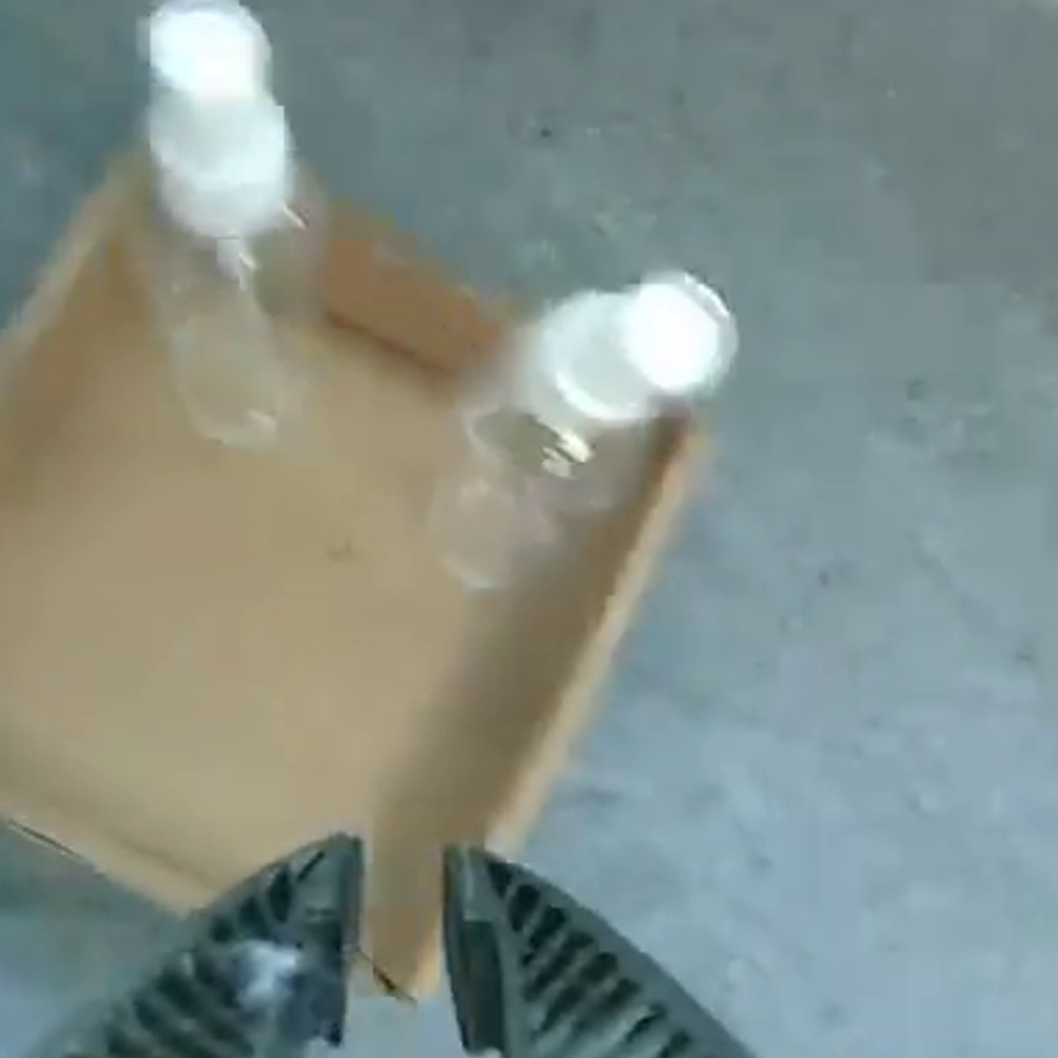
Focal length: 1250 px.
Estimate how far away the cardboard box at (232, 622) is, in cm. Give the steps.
True size ≈ 15.6 cm
Edge pixels: (88, 862), (442, 276)
Size in the image = √((442 − 88)² + (862 − 276)²) = 685 px
Depth = focal length × true size ÷ size in the image = 1250 × 15.6 ÷ 685 = 28.5 cm
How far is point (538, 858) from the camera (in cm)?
31.7
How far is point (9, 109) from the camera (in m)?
0.328
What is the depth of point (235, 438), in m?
0.321
